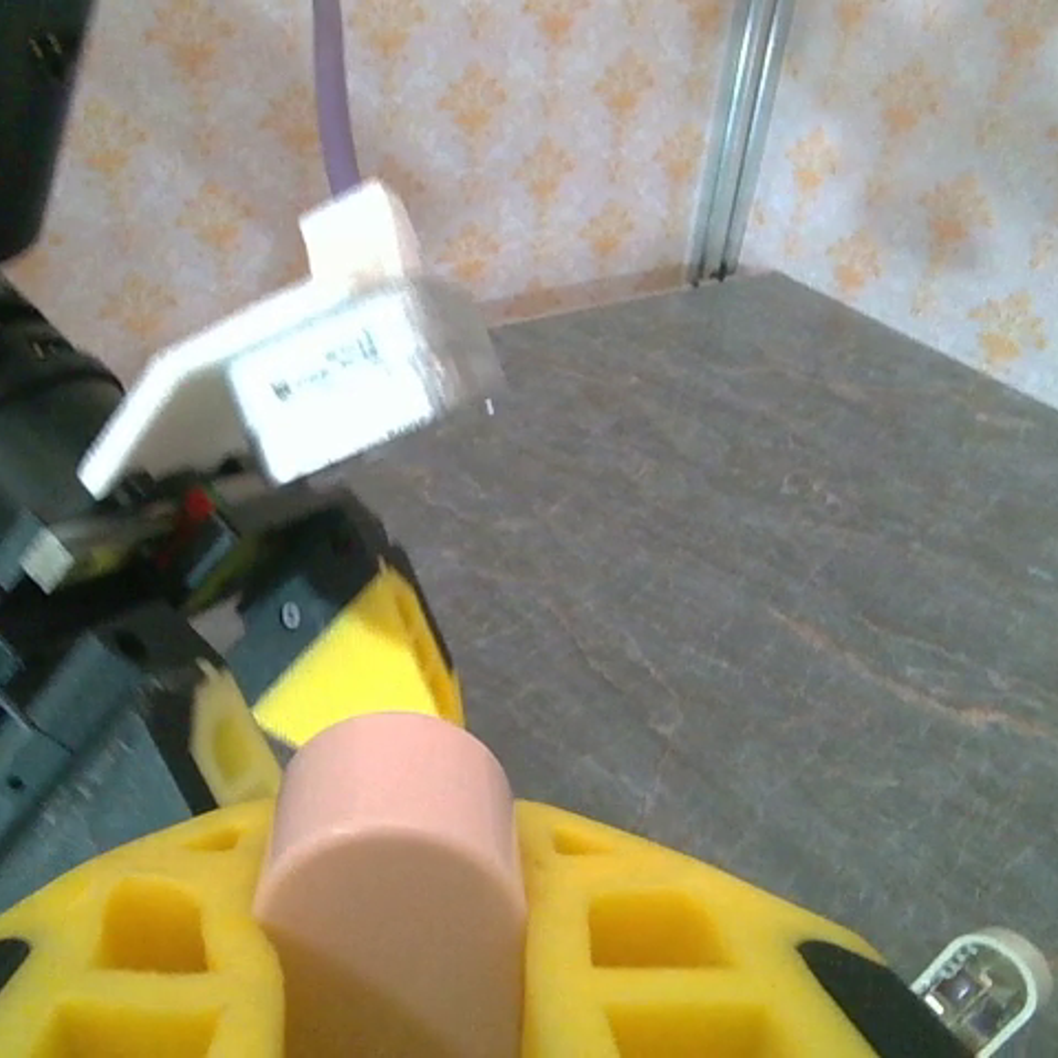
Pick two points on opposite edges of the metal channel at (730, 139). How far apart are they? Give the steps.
Physical size ≈ 4.8 cm
Edge pixels: (712, 136), (764, 146)
Apparent size = √((764 - 712)² + (146 - 136)²) = 53 px
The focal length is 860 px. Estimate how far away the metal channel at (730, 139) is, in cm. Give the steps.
Distance = focal length × physical size / apparent size = 860 × 4.8 / 53 = 77.9 cm
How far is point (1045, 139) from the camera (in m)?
0.555
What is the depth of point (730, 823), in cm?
33.9
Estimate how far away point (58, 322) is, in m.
0.653
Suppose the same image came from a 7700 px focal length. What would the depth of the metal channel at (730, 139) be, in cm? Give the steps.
Distance = focal length × physical size / apparent size = 7700 × 4.8 / 53 = 697.4 cm
